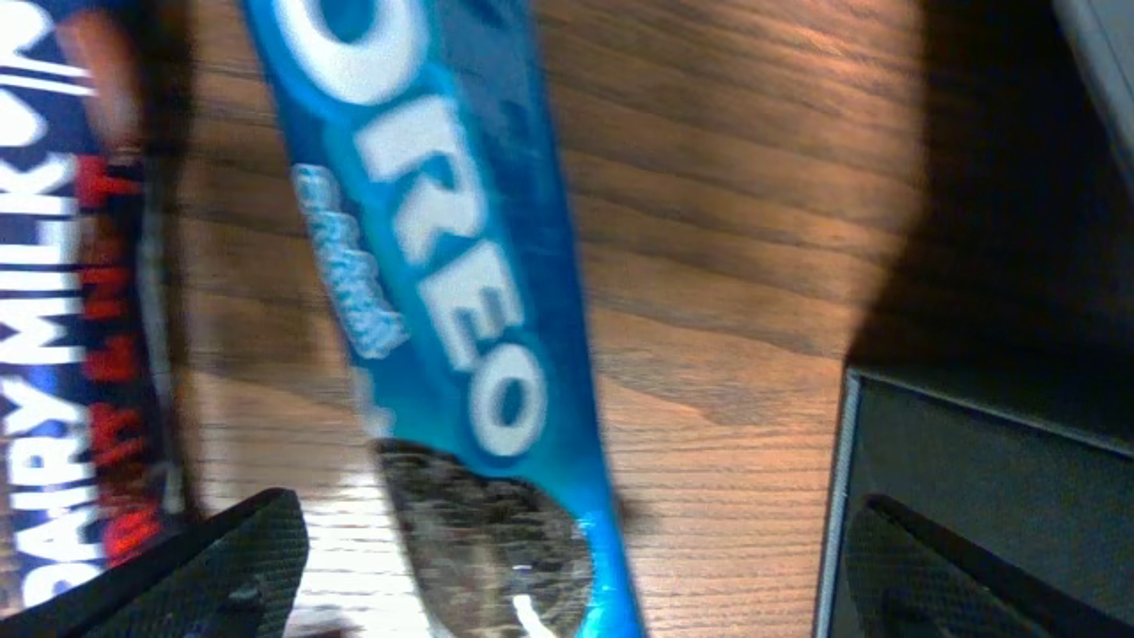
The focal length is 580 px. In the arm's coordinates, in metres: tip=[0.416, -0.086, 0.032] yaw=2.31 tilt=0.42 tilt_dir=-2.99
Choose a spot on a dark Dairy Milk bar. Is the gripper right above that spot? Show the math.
Dark Dairy Milk bar: pixel (73, 319)
Where the gripper would land: (563, 518)
Offset right in the picture: about -0.074 m
Offset up in the picture: about 0.034 m
Picture right, in the arm's axes = (cos(yaw), sin(yaw)) = (cos(2.31), sin(2.31)) = (-0.674, 0.739)
Picture up, in the arm's axes = (-sin(yaw), cos(yaw)) = (-0.739, -0.674)
Move = offset right * picture right + offset up * picture up = -0.074 * (-0.674, 0.739) + 0.034 * (-0.739, -0.674) = (0.025, -0.078) m
New position = tip + move = (0.416, -0.086) + (0.025, -0.078) = (0.441, -0.164) m
Length of the move = sqrt(0.025^2 + (-0.078)^2) = 0.082 m
Lined up (within 0.02 m)? 0.082 >= 0.02, so no
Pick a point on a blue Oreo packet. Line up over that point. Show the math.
Blue Oreo packet: pixel (450, 266)
Where the gripper would land: (563, 518)
Offset right in the picture: about -0.018 m
Offset up in the picture: about 0.042 m
Picture right, in the arm's axes = (cos(yaw), sin(yaw)) = (cos(2.31), sin(2.31)) = (-0.674, 0.739)
Picture up, in the arm's axes = (-sin(yaw), cos(yaw)) = (-0.739, -0.674)
Move = offset right * picture right + offset up * picture up = -0.018 * (-0.674, 0.739) + 0.042 * (-0.739, -0.674) = (-0.019, -0.042) m
New position = tip + move = (0.416, -0.086) + (-0.019, -0.042) = (0.397, -0.128) m
Length of the move = sqrt((-0.019)^2 + (-0.042)^2) = 0.046 m
Lined up before the move (within 0.02 m)? 0.046 >= 0.02, so no
